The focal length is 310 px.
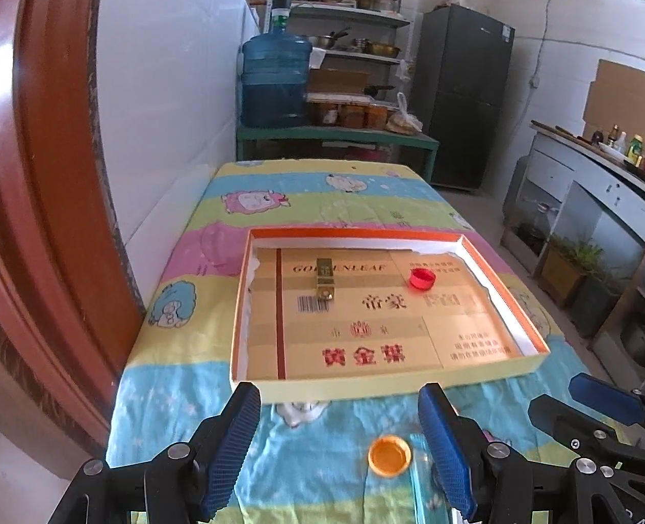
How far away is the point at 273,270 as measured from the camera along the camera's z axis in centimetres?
37.3

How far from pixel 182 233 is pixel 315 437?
15.04 inches

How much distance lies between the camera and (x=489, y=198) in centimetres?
229.1

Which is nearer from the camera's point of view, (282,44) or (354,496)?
(354,496)

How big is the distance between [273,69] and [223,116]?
0.414 m

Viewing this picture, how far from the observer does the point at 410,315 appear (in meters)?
0.319

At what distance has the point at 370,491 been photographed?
17.2 centimetres

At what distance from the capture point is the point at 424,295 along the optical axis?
345 millimetres

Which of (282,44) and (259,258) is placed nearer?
(259,258)

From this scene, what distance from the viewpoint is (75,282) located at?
0.192m

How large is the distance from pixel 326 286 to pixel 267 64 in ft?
3.424

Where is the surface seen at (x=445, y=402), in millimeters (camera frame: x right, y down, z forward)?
(41, 46, 92)

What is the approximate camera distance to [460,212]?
1.950 metres

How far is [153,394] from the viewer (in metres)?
0.221

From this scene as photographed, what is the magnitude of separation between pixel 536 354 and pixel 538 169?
149.1 centimetres

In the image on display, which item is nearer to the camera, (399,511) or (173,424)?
(399,511)

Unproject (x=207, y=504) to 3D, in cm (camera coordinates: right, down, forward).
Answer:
(-2.9, 5.7, 5.5)
